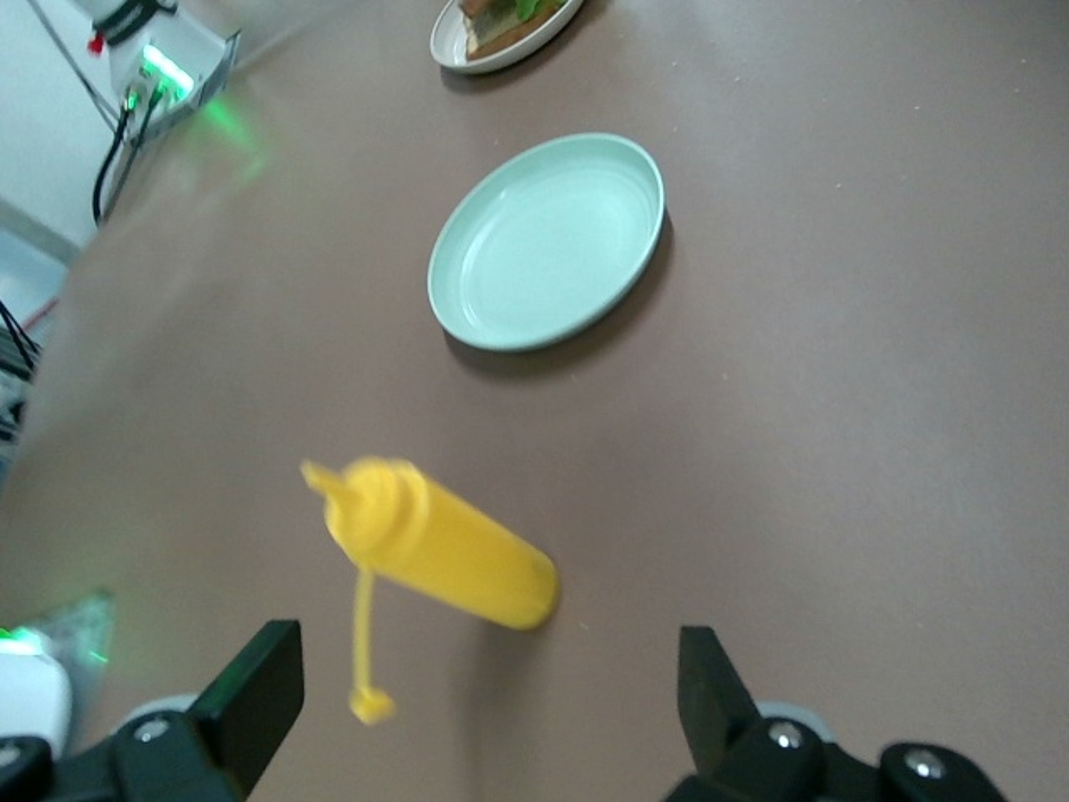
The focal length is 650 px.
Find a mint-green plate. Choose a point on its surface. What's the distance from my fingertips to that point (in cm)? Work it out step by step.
Where the fingertips would meet: pixel (495, 639), depth ~ 16.4 cm
Mint-green plate: pixel (552, 241), depth ~ 50.3 cm
Ahead = object depth - fingertip depth = 50.3 - 16.4 = 33.9 cm
Right of the fingertips ~ 2.1 cm
Down from the fingertips ~ -18.6 cm
Straight-line distance = sqrt(ahead**2 + right**2 + down**2) = sqrt(33.9**2 + 2.1**2 + (-18.6)**2) = 38.7 cm
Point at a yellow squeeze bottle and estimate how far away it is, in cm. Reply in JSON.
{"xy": [398, 525], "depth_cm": 26.9}
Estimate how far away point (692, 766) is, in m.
0.303
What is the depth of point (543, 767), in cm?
33.4
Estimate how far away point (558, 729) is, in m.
0.339
